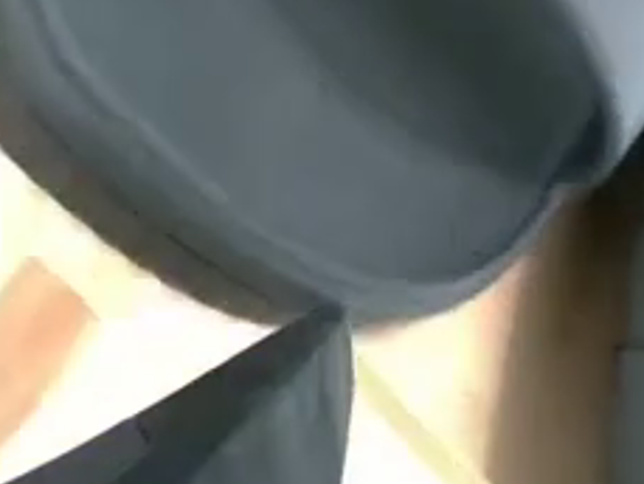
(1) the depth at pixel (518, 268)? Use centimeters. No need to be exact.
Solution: I'd estimate 18 centimeters.
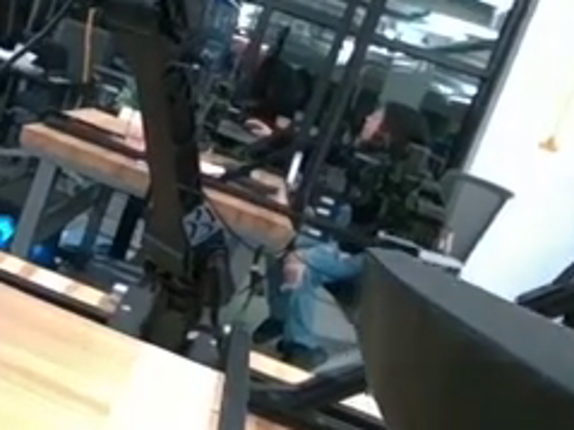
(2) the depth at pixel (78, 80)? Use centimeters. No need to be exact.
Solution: I'd estimate 447 centimeters.
